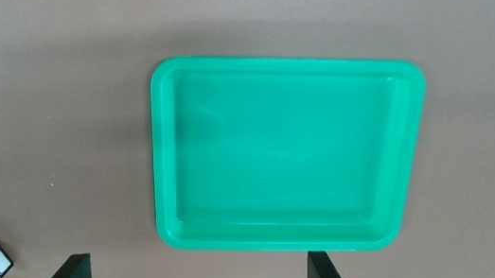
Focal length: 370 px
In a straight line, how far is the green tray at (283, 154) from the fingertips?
approx 33.9 centimeters
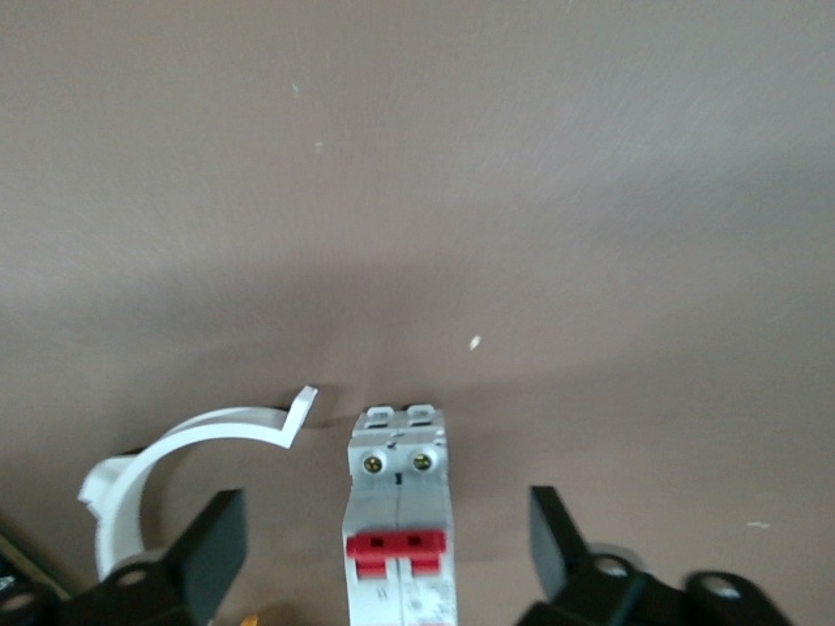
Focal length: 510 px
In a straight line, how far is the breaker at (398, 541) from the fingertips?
approx 1.5 centimeters
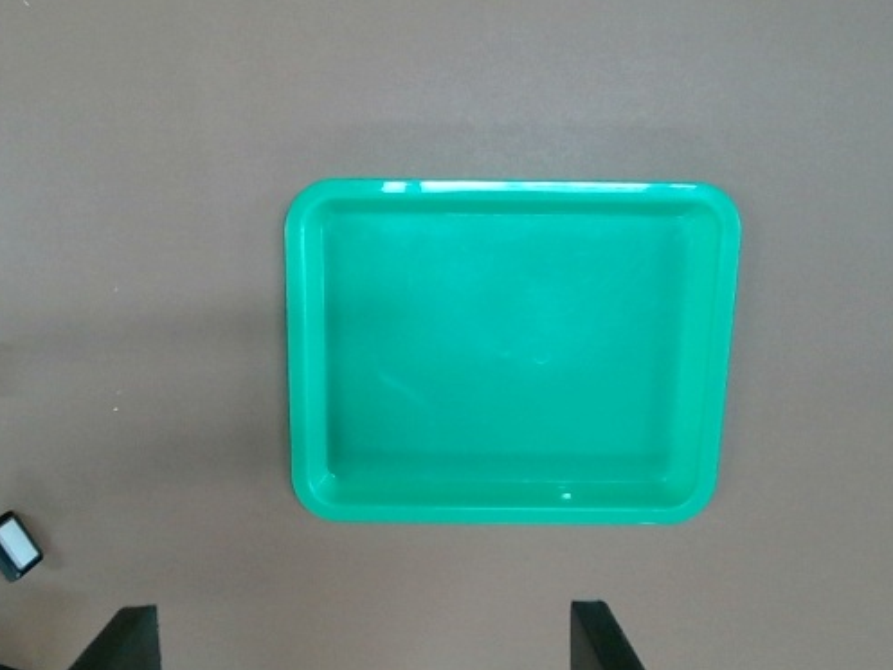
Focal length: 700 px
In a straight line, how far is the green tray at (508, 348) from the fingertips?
approx 39.9 centimeters
